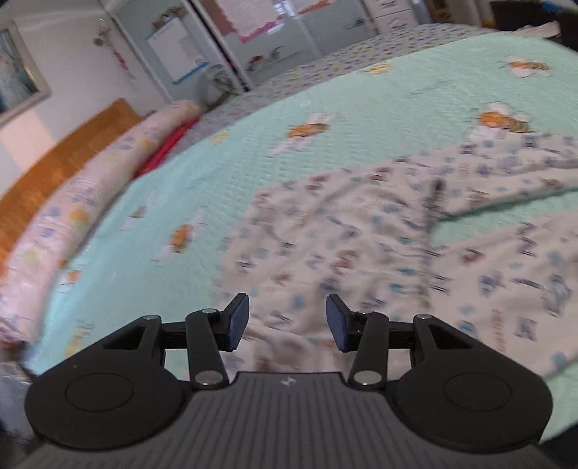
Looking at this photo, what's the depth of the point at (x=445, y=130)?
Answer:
About 0.323 m from the camera.
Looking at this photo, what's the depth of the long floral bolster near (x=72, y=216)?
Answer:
About 0.748 m from the camera.
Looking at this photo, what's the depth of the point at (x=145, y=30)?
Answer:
About 1.743 m from the camera.
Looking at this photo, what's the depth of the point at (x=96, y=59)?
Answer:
About 1.438 m from the camera.
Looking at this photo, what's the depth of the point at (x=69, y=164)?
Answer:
About 1.111 m from the camera.
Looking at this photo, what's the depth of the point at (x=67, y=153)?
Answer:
About 1.097 m from the camera.
